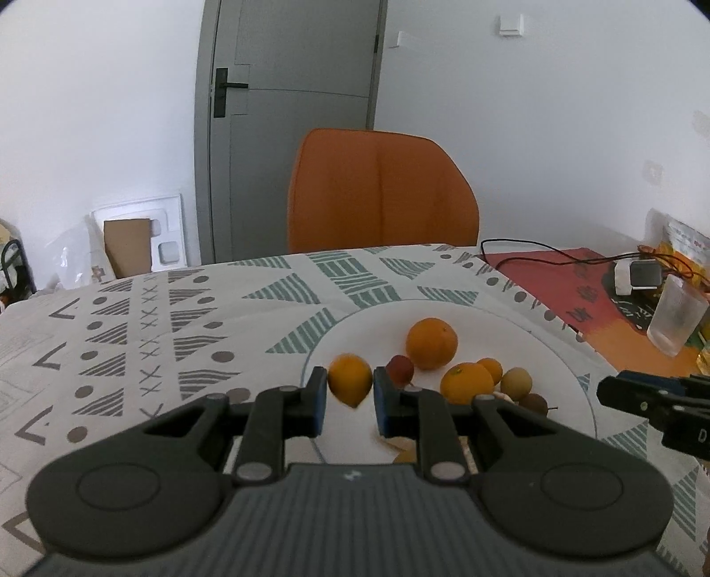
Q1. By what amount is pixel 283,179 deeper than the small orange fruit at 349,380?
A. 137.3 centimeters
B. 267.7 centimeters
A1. A

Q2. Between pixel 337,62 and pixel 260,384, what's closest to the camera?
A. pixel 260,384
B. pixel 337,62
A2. A

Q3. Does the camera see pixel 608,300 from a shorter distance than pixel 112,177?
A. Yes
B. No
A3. A

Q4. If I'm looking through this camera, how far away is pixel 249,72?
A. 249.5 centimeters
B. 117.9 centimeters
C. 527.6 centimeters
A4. B

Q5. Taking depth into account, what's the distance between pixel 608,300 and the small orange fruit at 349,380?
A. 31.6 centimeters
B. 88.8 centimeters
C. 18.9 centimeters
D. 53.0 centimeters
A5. D

